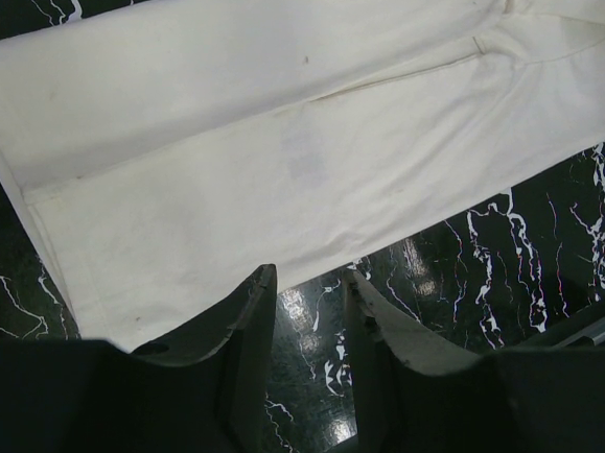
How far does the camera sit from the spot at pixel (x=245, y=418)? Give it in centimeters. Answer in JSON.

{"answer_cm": 7.7}

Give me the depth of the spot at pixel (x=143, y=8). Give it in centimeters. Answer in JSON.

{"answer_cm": 28.6}

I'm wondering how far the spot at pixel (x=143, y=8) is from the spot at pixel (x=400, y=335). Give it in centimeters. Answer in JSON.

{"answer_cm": 29.9}

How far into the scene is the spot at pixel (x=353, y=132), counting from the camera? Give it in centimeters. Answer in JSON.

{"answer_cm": 33.9}

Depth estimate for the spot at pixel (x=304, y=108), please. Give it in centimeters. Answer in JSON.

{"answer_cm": 32.4}

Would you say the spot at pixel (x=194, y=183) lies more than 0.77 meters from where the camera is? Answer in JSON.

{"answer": false}

